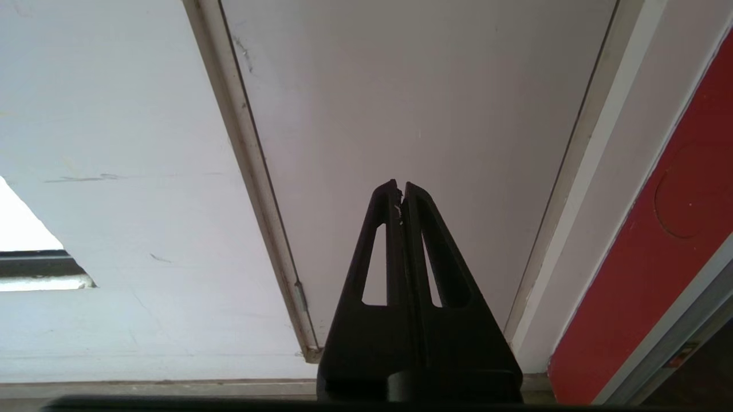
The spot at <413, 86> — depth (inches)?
21.1 in
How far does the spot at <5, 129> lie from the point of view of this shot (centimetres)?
55.4 cm
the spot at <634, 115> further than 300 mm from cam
yes
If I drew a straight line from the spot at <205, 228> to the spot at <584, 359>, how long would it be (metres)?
0.830 m
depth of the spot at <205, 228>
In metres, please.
0.683 m
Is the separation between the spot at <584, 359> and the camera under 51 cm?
no
